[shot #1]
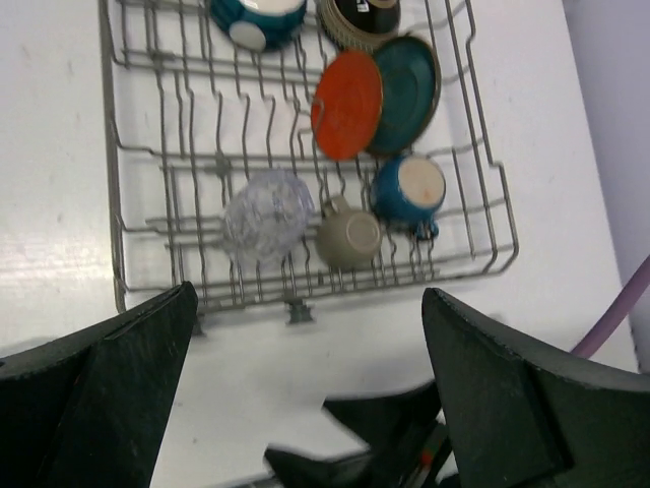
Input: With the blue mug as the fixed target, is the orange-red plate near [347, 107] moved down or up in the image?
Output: down
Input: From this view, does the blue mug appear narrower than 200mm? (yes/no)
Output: yes
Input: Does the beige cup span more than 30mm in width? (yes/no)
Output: yes
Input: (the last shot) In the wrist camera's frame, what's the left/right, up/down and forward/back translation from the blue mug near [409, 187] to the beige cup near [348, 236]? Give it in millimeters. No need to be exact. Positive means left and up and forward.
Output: [+70, -56, -30]
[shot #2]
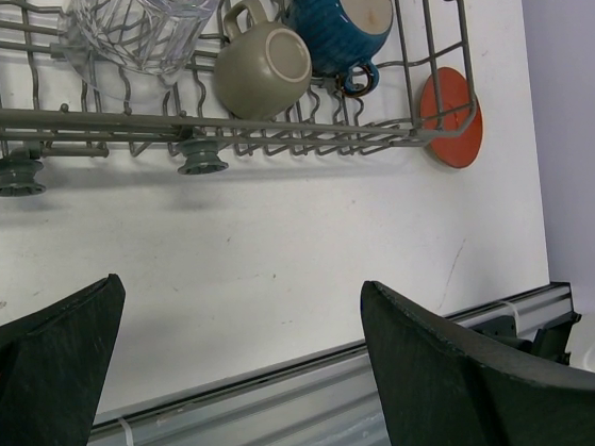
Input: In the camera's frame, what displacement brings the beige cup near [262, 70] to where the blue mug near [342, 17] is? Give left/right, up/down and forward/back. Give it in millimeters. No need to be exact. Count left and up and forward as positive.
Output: [-63, +54, +30]
